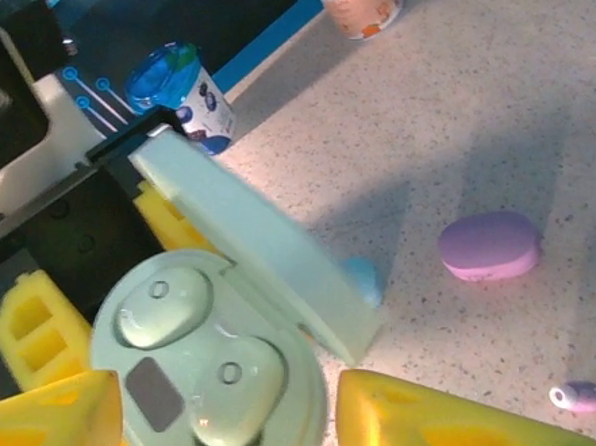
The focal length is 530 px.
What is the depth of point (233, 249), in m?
0.114
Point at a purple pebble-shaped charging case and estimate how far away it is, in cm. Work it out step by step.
Position in the image: (491, 245)
Opposite edges: (487, 213), (491, 279)
Size in the image = √((491 - 487)² + (279 - 213)²) = 66 px
Physical size ≈ 4.3 cm
Depth = focal length × physical size / size in the image = 530 × 4.3 / 66 = 34.5 cm
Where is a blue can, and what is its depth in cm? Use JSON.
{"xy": [172, 80], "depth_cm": 54.1}
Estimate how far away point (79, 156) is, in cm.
17.9
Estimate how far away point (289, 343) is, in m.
0.102
